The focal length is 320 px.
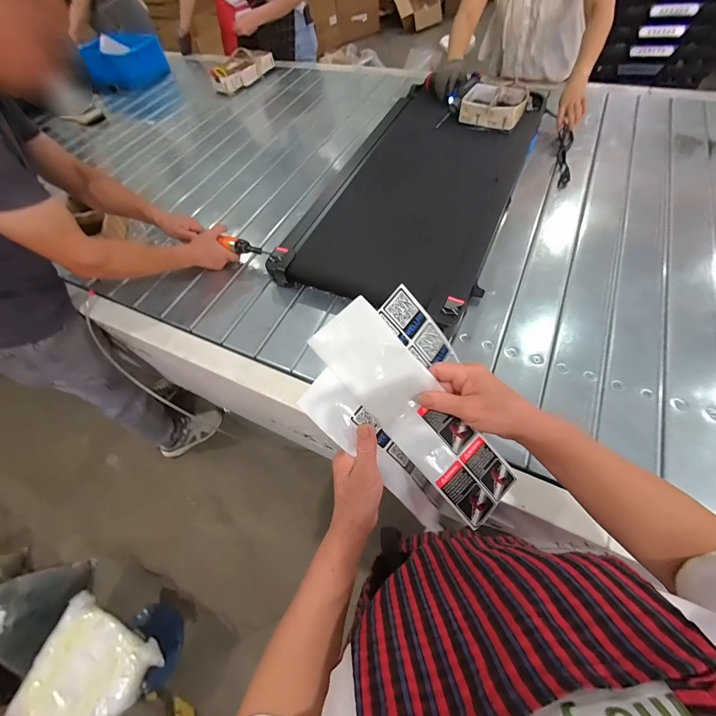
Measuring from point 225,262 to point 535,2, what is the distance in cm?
143.6

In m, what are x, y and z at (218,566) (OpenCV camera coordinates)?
(-0.550, 0.824, 1.250)

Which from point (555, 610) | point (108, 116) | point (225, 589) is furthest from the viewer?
point (108, 116)

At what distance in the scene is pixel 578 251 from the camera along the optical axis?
0.836m

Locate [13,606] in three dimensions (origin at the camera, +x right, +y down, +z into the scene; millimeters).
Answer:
(-1107, 798, 1015)

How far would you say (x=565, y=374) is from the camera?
2.126 ft

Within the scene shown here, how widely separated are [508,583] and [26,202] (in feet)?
2.938

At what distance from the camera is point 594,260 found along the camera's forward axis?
0.797 meters

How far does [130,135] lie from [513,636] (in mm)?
2640

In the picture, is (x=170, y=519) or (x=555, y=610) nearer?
(x=555, y=610)

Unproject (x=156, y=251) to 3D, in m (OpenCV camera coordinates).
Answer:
(-0.478, -0.252, 0.750)

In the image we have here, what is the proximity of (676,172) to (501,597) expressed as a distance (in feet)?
4.452

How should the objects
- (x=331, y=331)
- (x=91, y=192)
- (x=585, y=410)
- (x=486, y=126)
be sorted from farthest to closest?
(x=486, y=126) > (x=91, y=192) > (x=585, y=410) > (x=331, y=331)

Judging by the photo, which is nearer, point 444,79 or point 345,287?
point 345,287

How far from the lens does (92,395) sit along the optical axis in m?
0.950

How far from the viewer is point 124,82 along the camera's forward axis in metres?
1.812

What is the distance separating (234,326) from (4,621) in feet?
4.075

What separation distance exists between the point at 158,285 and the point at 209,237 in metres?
0.234

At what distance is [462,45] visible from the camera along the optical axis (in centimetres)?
121.9

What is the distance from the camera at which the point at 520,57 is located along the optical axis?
129.7cm

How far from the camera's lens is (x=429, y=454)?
0.337m

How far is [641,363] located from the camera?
2.138 feet

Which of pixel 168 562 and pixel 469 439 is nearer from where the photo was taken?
pixel 469 439
